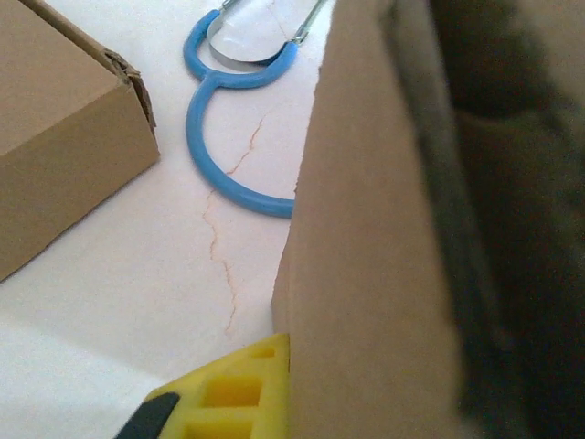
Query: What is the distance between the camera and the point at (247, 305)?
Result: 160 mm
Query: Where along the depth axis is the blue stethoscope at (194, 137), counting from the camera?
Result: 193 mm
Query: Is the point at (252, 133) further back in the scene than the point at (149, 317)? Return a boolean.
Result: true
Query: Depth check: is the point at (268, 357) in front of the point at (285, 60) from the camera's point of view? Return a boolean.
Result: true
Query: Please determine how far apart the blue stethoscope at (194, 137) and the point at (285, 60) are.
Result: 84 mm
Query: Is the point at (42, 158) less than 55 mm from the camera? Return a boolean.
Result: false
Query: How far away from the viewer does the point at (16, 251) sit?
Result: 148 mm
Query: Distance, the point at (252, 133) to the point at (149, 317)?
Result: 112 mm
